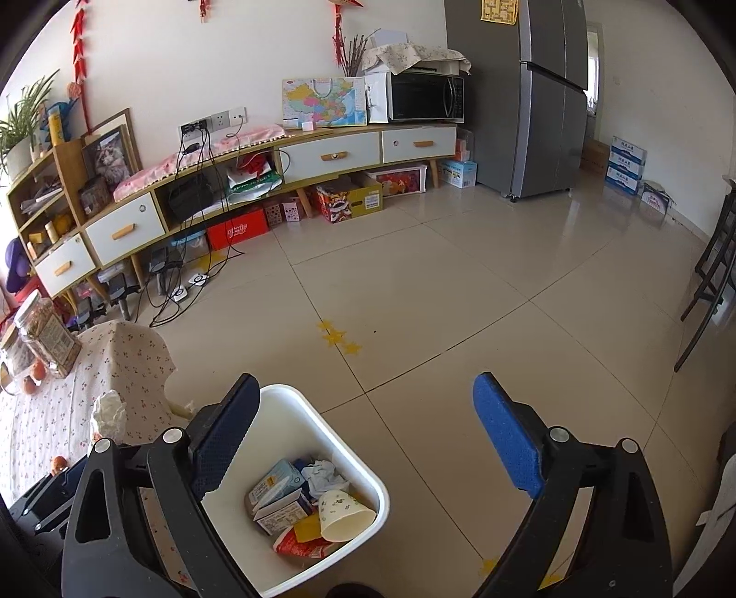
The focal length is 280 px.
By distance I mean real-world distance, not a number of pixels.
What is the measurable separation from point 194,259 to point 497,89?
5.636ft

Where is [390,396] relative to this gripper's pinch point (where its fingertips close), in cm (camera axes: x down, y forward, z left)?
(17.5, 47.4, -4.8)

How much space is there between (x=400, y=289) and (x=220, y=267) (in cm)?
72.9

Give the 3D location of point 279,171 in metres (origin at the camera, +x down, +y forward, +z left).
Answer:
(-0.539, 1.057, 0.370)

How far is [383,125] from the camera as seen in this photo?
1167 mm

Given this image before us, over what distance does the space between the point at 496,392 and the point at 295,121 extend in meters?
1.424

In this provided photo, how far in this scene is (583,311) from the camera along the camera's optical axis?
2.426 ft

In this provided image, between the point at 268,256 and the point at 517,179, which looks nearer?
the point at 268,256

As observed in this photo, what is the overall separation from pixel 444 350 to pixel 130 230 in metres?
1.235

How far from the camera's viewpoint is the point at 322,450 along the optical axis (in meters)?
0.438

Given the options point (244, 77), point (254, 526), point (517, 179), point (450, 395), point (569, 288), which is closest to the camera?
point (254, 526)

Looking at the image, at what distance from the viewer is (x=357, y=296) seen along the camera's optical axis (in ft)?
2.820

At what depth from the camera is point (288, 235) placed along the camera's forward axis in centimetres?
118.6

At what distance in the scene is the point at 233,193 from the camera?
1.008 meters

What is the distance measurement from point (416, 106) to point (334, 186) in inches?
22.00

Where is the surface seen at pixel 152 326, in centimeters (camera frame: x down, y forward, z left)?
(9.3, 81.0, 78.5)

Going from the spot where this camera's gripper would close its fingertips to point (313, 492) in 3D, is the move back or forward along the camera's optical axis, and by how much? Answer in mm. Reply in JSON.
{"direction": "forward", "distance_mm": 259}

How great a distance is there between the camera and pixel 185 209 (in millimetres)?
952

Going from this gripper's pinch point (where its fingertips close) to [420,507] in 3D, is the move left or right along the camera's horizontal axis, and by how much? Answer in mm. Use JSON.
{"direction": "right", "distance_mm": 94}

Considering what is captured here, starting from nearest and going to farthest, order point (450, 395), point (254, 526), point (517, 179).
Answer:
point (254, 526), point (450, 395), point (517, 179)

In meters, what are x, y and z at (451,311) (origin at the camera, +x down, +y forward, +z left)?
(0.031, 0.785, -0.235)

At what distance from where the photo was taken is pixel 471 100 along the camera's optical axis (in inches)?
48.15

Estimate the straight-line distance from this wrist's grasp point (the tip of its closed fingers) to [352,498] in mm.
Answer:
351

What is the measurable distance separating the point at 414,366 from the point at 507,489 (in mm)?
361

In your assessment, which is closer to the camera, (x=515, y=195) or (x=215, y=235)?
(x=215, y=235)

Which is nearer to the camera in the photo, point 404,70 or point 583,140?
point 404,70

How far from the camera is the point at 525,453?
0.065 meters
